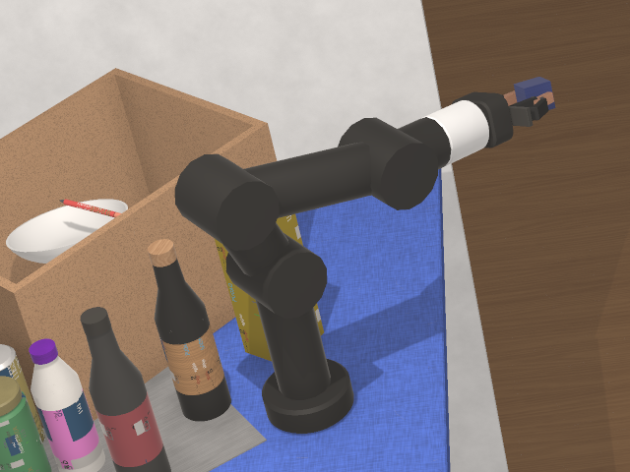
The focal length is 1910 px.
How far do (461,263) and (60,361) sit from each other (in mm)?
832

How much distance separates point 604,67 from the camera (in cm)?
438.7

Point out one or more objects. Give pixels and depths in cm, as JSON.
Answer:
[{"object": "bowl", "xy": [59, 230], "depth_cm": 246.3}]

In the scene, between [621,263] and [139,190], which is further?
[621,263]

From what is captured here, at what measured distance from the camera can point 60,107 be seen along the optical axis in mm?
2481

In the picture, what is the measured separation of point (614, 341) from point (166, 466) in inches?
61.89

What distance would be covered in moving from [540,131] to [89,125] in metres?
1.870

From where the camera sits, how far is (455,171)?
414.6 centimetres

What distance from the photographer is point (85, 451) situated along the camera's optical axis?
7.156 ft

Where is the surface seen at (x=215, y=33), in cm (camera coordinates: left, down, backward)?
(13.6, -27.5, -259.8)

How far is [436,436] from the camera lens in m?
2.140

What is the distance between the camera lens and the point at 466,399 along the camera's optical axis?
2.941 metres

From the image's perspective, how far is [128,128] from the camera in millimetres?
2573

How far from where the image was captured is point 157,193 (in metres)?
2.258

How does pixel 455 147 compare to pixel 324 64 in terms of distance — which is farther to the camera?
pixel 324 64

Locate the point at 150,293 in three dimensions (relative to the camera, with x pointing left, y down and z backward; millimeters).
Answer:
(197, 69, -2288)

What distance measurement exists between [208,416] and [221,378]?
49 mm

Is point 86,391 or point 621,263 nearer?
point 86,391
